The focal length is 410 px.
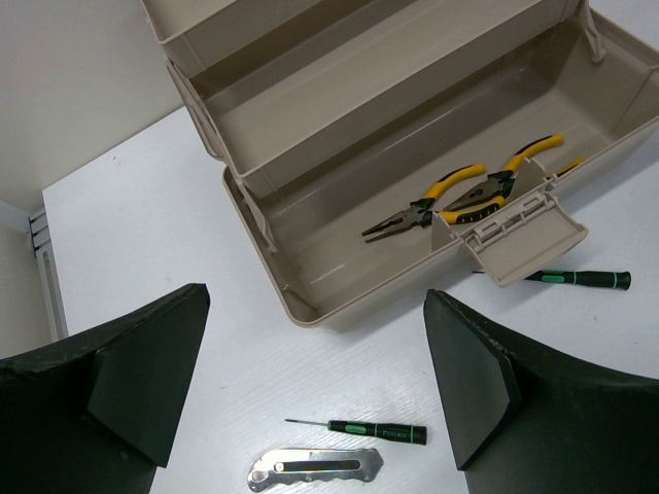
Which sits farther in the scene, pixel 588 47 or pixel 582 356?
pixel 588 47

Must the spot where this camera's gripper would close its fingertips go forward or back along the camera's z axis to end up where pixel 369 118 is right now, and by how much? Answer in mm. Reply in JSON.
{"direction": "forward", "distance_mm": 233}

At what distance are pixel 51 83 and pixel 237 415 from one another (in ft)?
1.623

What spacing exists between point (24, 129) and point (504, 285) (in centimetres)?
65.2

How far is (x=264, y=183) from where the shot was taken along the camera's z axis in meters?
0.382

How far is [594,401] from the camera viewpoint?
54mm

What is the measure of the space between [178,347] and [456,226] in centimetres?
39.8

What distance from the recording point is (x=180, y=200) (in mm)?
583

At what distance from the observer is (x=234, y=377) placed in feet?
1.511

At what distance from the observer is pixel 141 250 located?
564mm

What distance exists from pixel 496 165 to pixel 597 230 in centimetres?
13.0

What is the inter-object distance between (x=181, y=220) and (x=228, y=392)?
250 millimetres

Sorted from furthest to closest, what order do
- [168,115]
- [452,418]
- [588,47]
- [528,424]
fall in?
1. [168,115]
2. [588,47]
3. [452,418]
4. [528,424]

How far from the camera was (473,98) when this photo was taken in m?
0.530

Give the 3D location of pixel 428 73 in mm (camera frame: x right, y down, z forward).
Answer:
(92, -164, 371)

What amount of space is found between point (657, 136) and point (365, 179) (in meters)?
0.337

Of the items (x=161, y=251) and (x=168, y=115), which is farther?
(x=168, y=115)

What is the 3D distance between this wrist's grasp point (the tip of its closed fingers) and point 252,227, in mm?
274

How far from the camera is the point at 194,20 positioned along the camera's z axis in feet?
1.371

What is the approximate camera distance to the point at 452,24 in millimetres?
422

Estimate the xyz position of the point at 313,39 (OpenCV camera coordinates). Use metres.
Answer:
(-0.018, -0.242, 0.460)

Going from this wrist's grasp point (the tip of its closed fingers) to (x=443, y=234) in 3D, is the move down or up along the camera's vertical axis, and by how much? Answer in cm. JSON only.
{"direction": "up", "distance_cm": 3.2}

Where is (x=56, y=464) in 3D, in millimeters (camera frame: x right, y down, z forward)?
(-49, 38, 71)

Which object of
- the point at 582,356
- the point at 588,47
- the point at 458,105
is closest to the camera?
the point at 582,356

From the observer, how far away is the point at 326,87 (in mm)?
428

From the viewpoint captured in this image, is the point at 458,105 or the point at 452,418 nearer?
the point at 452,418

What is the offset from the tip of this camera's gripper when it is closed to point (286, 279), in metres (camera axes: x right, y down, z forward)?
(-0.038, 0.013, 0.265)
